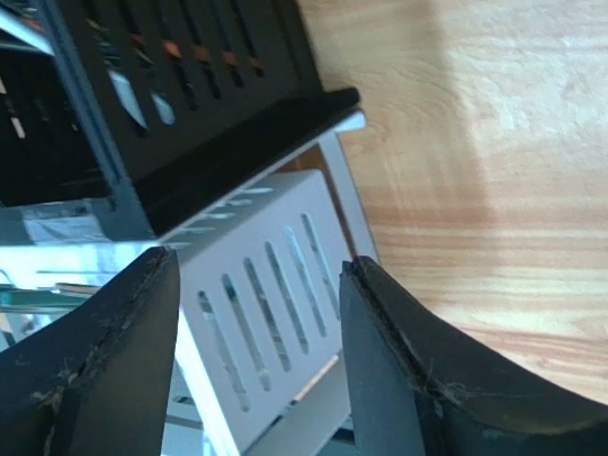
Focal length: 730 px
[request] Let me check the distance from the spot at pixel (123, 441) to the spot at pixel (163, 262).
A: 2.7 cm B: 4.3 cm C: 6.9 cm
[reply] B
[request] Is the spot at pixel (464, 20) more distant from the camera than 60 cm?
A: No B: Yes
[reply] A
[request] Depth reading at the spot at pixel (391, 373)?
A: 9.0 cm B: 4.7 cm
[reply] A
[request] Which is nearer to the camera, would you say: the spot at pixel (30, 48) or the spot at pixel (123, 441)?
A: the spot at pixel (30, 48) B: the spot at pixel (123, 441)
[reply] B
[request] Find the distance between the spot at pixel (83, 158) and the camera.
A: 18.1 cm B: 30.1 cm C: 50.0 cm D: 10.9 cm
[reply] B
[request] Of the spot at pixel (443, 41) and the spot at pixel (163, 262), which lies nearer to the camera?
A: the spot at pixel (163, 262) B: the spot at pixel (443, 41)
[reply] A
